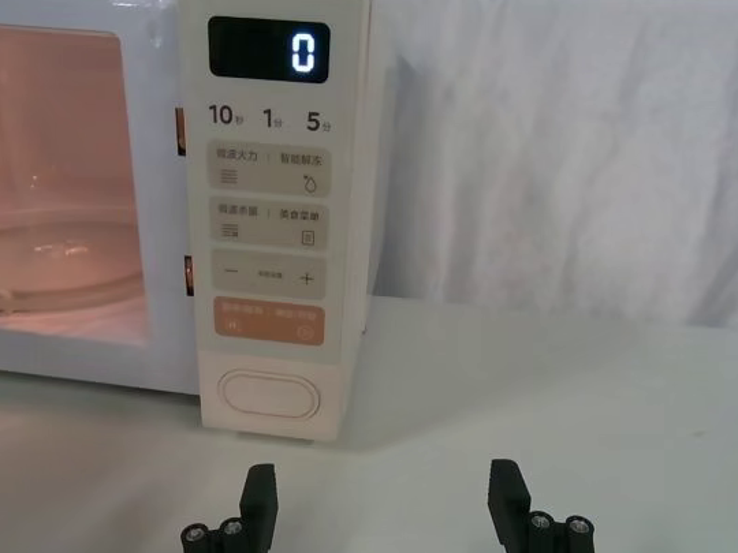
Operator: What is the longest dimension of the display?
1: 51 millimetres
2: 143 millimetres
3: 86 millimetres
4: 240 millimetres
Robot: 1
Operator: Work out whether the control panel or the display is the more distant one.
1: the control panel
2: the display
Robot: 1
